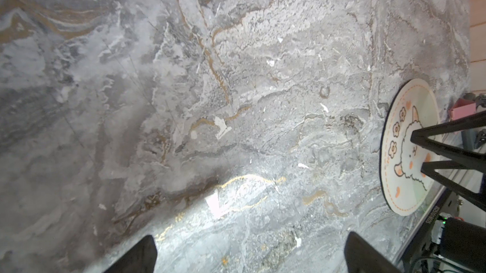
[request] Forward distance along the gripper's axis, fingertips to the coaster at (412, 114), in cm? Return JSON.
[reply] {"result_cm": 18.0}
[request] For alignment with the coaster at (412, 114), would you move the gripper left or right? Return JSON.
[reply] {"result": "right"}
